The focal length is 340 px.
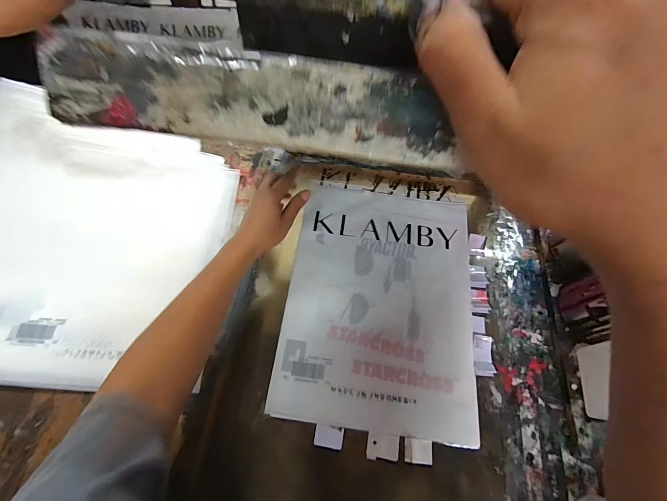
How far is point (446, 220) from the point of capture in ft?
2.075

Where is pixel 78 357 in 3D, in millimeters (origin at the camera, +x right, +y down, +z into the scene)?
(-375, 156, 481)

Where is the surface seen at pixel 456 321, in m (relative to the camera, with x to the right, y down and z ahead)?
(0.196, 0.115, 0.549)

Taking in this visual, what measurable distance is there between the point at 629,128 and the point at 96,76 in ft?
0.683

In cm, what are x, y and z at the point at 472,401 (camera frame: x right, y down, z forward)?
(20.1, 21.8, 49.4)

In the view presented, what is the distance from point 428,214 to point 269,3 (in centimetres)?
53.3

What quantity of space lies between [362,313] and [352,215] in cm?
18.5

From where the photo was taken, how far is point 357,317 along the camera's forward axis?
54.1 centimetres

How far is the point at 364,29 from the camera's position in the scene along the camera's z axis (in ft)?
0.497

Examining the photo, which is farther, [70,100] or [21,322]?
[21,322]

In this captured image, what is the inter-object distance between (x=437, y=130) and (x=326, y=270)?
1.430ft

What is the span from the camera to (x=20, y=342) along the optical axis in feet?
1.554

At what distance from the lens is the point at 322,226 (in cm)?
61.4

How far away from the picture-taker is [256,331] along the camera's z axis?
0.534 meters

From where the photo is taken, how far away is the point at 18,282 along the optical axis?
50.4 cm

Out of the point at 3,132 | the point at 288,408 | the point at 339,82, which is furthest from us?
the point at 3,132

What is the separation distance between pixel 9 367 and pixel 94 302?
5.26 inches

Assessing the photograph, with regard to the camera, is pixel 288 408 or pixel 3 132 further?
pixel 3 132

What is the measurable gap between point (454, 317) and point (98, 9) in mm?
1816

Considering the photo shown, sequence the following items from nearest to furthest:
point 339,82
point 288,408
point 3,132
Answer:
point 339,82
point 288,408
point 3,132

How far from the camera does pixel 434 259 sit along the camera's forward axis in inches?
23.58

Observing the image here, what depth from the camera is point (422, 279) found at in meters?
0.581
